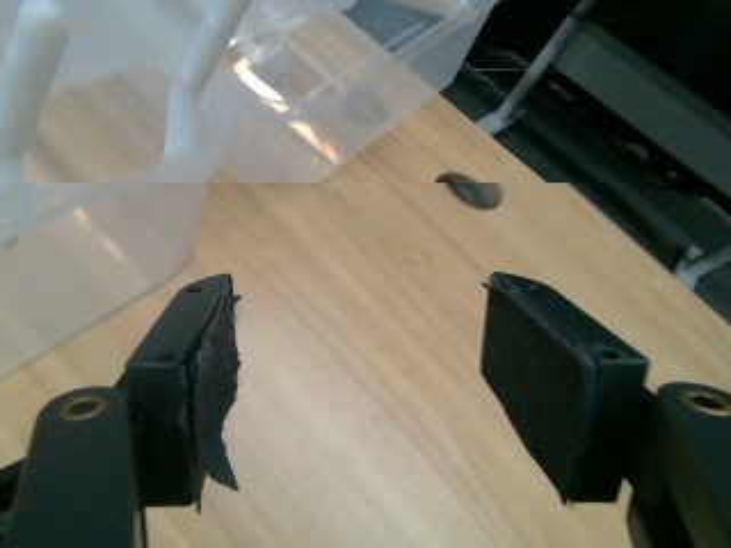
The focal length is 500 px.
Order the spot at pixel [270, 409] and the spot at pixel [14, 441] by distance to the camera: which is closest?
The spot at pixel [14, 441]
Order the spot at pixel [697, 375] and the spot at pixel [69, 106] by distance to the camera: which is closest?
The spot at pixel [69, 106]
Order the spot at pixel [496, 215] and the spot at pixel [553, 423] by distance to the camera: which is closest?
The spot at pixel [553, 423]
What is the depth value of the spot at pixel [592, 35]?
141 cm
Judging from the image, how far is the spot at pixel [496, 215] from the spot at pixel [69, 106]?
29 cm
